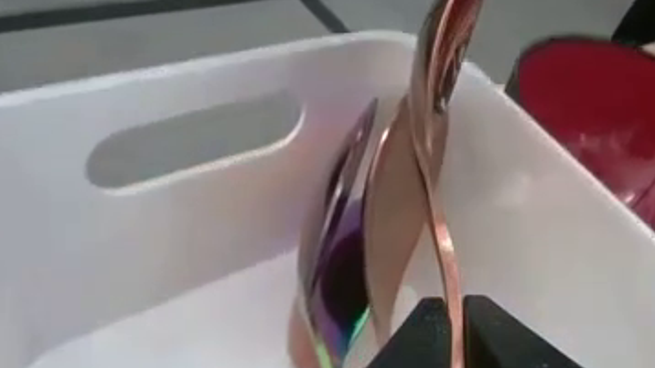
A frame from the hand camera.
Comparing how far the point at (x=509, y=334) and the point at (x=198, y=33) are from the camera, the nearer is the point at (x=509, y=334).
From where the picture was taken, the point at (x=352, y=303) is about 137 millimetres away.
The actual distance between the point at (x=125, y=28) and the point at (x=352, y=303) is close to 1718 millimetres.
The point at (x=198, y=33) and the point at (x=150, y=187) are 1690 millimetres apart.
